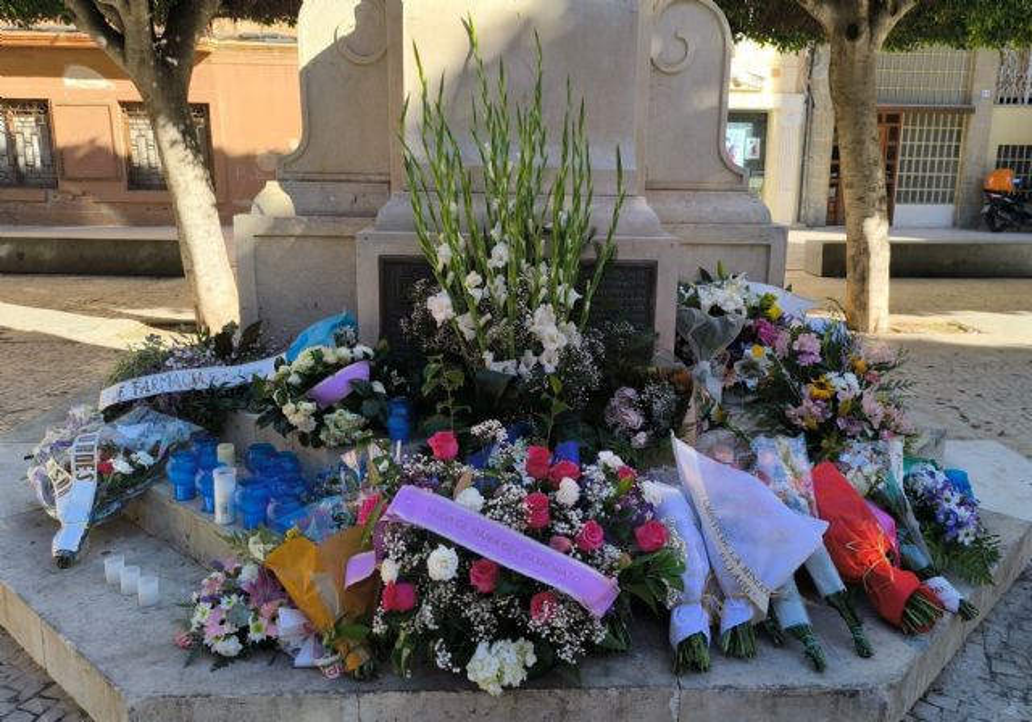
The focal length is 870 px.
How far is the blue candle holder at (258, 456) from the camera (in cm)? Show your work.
Opposite edges: (244, 455), (275, 455)
True size ≈ 13.2 cm
Size in pixels = 275 - 244 = 31 px
Depth = focal length × true size / size in pixels = 870 × 13.2 / 31 = 370.5 cm
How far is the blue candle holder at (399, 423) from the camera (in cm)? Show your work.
Opposite edges: (399, 397), (399, 442)
True size ≈ 17.8 cm
Size in pixels = 442 - 397 = 45 px
Depth = focal length × true size / size in pixels = 870 × 17.8 / 45 = 344.1 cm
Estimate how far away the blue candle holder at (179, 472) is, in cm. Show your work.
Opposite edges: (181, 449), (181, 501)
True size ≈ 21.2 cm
Size in pixels = 501 - 449 = 52 px
Depth = focal length × true size / size in pixels = 870 × 21.2 / 52 = 354.7 cm
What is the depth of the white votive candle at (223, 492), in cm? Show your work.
Opposite edges: (223, 466), (226, 525)
True size ≈ 22.5 cm
Size in pixels = √((226 - 223)² + (525 - 466)²) = 59 px
Depth = focal length × true size / size in pixels = 870 × 22.5 / 59 = 331.8 cm
